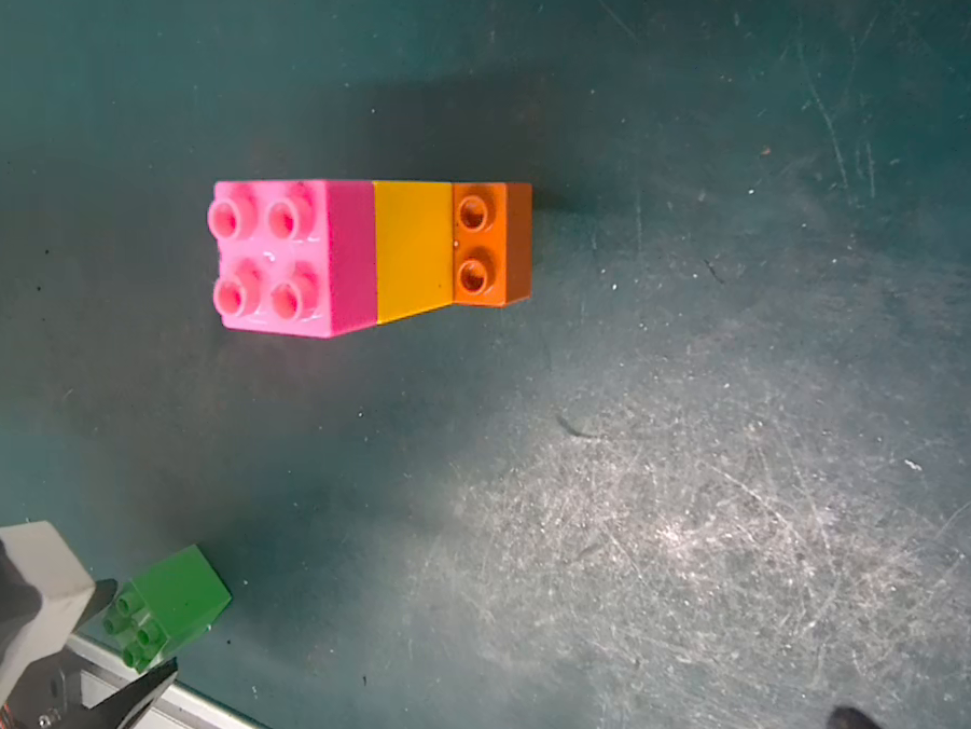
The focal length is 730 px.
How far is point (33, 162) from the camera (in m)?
0.376
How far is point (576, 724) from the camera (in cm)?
27.7
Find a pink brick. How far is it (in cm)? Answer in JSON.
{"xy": [291, 234], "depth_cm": 15.5}
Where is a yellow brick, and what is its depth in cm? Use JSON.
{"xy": [414, 207], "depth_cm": 18.7}
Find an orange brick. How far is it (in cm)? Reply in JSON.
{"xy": [493, 207], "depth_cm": 20.3}
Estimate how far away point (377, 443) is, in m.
0.300
